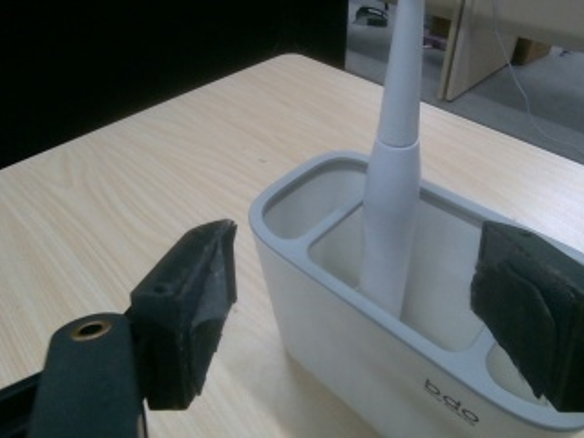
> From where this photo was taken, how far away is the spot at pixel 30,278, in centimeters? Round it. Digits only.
31
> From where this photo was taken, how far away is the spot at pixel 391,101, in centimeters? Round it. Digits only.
14
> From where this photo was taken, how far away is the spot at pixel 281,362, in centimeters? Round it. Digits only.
25
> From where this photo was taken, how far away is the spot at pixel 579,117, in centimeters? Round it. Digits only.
150
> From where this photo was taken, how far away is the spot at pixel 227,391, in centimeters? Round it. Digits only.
24
